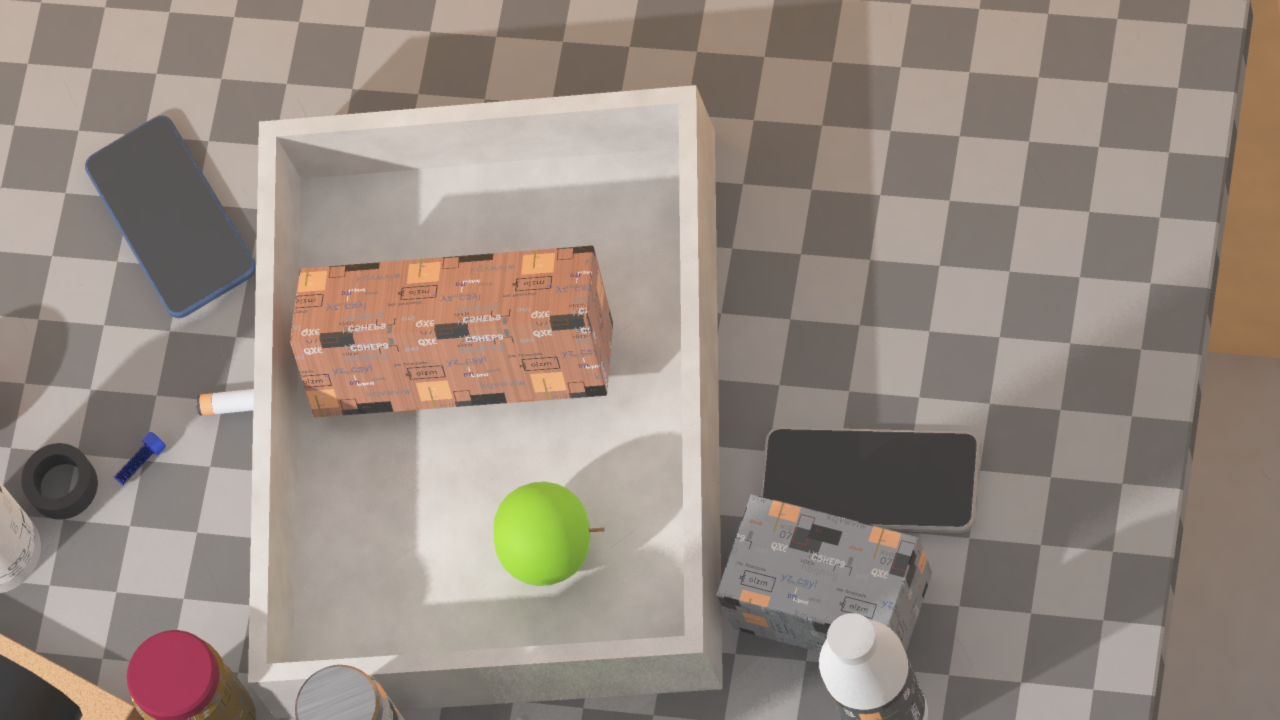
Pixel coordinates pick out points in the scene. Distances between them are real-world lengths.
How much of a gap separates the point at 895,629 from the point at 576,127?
426 millimetres

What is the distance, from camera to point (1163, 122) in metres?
3.755

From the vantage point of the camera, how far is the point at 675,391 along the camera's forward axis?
3.743m

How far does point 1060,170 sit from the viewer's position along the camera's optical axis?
3.755 meters

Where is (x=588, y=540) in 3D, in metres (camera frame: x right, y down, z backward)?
(-0.034, 0.118, -3.678)

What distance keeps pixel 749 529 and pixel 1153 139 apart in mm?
395

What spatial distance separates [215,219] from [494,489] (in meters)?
0.287

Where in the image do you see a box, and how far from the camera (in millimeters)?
(819,574), 3606 millimeters

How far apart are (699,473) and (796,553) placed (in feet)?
0.278

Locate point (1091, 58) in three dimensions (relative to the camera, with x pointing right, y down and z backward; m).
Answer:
(0.305, -0.203, -3.781)

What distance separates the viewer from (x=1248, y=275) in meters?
4.320

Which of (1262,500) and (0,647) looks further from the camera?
(1262,500)

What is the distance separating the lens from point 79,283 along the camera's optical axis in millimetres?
3856

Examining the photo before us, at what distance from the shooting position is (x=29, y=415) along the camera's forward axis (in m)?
3.826

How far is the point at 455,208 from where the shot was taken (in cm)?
382.2

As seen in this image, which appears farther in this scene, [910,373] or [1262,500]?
[1262,500]

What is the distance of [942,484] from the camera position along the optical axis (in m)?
3.679
